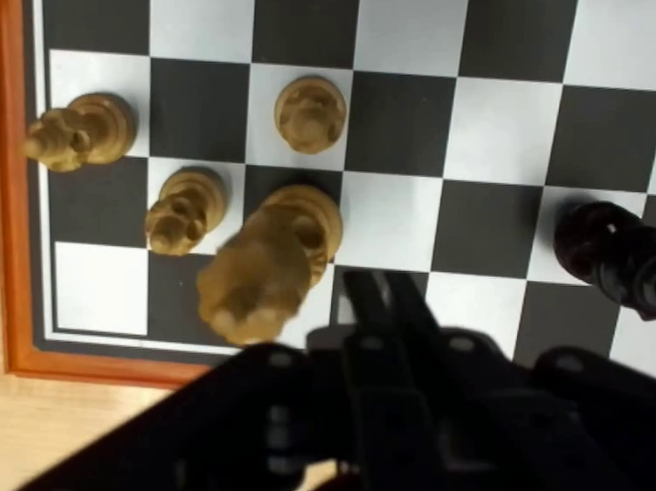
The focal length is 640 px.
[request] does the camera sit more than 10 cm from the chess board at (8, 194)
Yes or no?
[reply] Yes.
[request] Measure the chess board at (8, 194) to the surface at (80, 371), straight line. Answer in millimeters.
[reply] 87 mm.
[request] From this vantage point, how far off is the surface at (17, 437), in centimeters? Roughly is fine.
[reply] 31 cm.
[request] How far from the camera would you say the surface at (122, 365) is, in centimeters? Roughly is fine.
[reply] 29 cm.
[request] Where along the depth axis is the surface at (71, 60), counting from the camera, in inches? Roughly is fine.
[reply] 10 in.
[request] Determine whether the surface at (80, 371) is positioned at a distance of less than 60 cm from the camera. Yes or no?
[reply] Yes.
